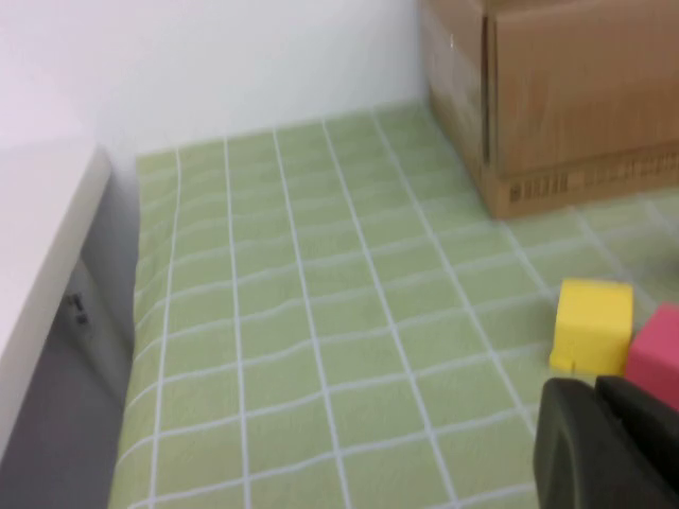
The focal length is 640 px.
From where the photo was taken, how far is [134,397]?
38.9 cm

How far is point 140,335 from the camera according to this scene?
1.434 ft

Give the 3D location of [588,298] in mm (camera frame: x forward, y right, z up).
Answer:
(335, 131, -18)

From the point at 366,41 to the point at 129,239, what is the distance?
31.9cm

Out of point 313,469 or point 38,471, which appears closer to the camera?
point 313,469

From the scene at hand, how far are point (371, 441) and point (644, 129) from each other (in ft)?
0.869

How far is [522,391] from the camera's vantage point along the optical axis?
0.337m

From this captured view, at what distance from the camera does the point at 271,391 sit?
0.364 m

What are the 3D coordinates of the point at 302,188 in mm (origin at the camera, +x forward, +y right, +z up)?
(534, -27, 63)

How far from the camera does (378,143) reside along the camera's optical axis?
57.5cm

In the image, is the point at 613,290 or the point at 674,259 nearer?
the point at 613,290

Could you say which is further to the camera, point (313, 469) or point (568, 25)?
point (568, 25)

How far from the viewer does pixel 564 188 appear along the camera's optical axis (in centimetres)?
44.0

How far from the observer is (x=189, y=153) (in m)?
0.615

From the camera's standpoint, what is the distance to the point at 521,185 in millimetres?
432

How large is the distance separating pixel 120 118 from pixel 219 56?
0.111 metres

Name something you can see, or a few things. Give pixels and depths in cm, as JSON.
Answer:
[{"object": "yellow cube", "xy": [593, 326], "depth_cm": 32.0}]

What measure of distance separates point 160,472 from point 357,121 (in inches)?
15.27
